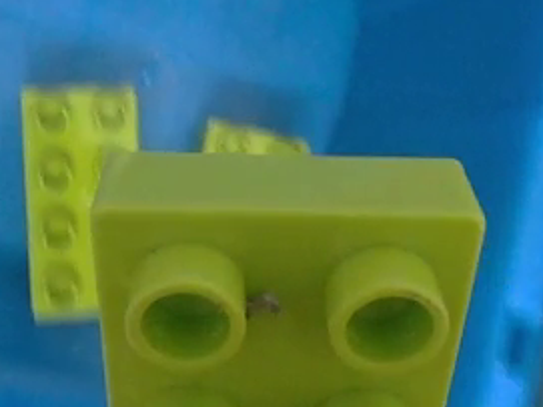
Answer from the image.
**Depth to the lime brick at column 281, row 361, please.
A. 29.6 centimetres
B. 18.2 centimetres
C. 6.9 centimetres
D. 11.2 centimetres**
C

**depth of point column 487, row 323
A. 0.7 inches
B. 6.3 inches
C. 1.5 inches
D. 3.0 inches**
B

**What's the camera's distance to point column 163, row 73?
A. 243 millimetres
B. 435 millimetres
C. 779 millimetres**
A

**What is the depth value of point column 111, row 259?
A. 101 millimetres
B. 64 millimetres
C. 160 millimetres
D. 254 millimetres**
B

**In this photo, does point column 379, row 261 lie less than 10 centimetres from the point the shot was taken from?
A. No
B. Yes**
B

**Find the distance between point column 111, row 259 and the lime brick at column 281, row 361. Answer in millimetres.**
18 millimetres.

